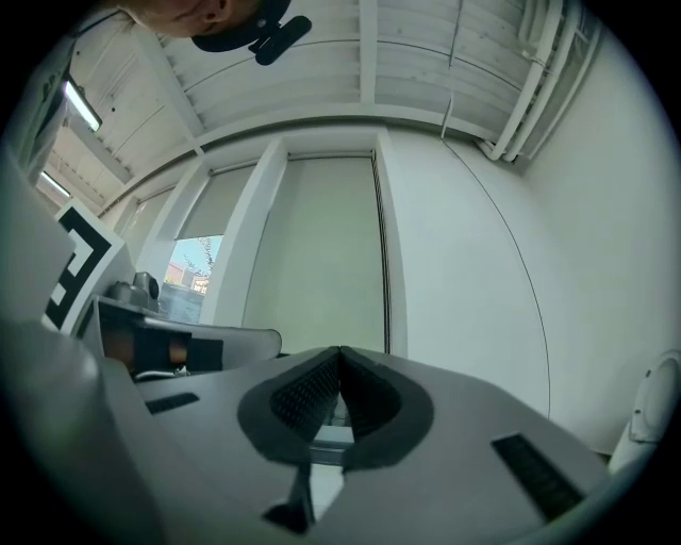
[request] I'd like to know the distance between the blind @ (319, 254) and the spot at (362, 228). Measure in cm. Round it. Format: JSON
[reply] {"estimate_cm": 28}
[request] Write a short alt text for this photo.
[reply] A fisheye view from a gripper looking toward tall covered windows and a white wall in an industrial-style room.
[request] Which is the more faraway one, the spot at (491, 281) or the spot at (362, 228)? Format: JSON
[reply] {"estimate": "spot at (362, 228)"}
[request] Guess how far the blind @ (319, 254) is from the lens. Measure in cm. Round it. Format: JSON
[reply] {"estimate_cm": 84}
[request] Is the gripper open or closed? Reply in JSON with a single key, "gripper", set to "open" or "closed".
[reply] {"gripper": "closed"}
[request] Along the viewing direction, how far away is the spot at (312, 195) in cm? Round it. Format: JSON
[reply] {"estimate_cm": 100}
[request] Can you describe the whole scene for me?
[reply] This is a wide fisheye view of a bright room with white walls, tall windows with pale coverings, and a white ceiling with beams and pipes. Dark gripper fingers are at the bottom centre, and part of a black-and-white marker is on the left. Part of a person's head, with something dark worn on it, shows at the top edge.
